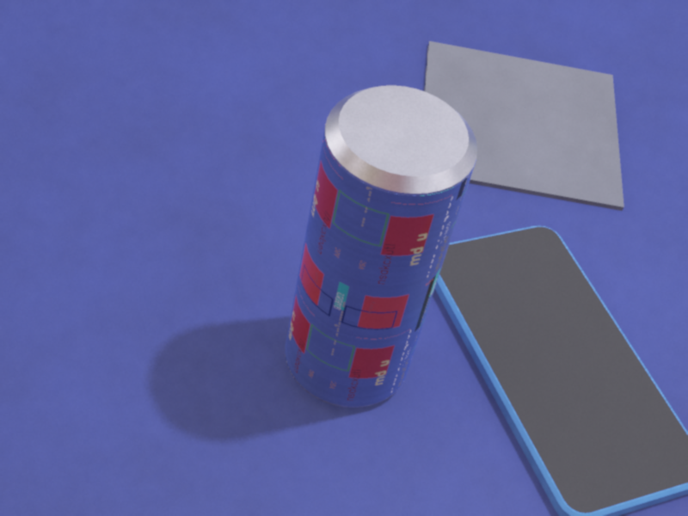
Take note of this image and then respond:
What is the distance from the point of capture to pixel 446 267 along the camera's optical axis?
523 mm

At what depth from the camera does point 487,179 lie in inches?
22.58

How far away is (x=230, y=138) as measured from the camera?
22.44 inches

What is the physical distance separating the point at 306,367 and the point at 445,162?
0.120 metres

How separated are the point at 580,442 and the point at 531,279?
0.284 feet

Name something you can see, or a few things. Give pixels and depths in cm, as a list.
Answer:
- tile (533, 124): 60.7 cm

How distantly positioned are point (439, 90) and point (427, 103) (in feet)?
0.709

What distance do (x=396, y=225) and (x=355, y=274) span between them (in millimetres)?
31

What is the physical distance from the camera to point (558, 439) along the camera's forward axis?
0.470 m

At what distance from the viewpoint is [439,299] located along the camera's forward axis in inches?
20.50

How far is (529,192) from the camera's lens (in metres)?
0.574

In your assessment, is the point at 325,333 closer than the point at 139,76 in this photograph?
Yes

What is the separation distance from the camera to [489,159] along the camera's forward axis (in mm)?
583

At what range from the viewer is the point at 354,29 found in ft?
2.107

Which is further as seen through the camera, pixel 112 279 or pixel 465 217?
pixel 465 217

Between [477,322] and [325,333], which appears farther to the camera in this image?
[477,322]

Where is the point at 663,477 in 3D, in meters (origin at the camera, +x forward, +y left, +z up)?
(0.465, -0.129, -0.089)

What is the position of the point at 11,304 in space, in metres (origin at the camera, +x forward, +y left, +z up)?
(0.484, 0.140, -0.019)
